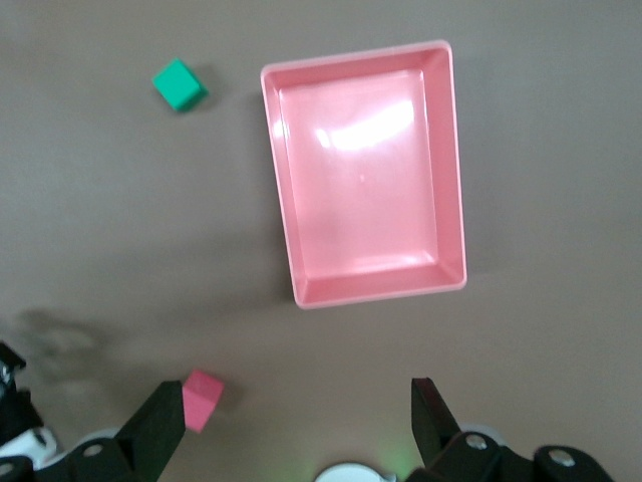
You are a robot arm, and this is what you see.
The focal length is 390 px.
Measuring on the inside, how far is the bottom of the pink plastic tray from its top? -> 9.5 cm
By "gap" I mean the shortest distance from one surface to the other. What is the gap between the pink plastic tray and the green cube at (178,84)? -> 9.0 cm
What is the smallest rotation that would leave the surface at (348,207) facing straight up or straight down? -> 1 deg
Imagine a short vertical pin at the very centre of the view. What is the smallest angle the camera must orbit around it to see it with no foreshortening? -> 79 deg
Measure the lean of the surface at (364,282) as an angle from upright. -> 4 deg
